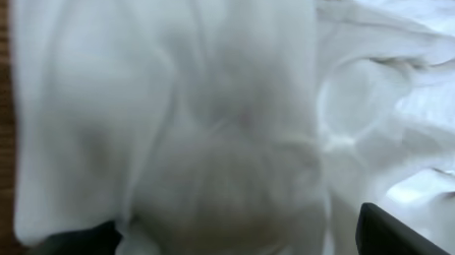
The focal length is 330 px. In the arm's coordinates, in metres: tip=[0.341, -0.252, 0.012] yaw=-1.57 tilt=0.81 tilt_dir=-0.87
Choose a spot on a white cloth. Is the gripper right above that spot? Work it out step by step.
White cloth: pixel (179, 46)
Spot straight below the gripper: (208, 208)
Offset right in the image ≈ -0.009 m
Offset up in the image ≈ 0.052 m
Image right, in the arm's axes = (cos(yaw), sin(yaw)) = (cos(-1.57), sin(-1.57)) = (0.001, -1.000)
Image up, in the arm's axes = (-sin(yaw), cos(yaw)) = (1.000, 0.001)
Move = offset right × image right + offset up × image up = -0.009 × (0.001, -1.000) + 0.052 × (1.000, 0.001) = (0.052, 0.009) m
New position = tip + move = (0.341, -0.252) + (0.052, 0.009) = (0.393, -0.243) m
Length of the move = √(0.052² + 0.009²) = 0.053 m
Lined up (within 0.02 m)? 0.053 ≥ 0.02, so no
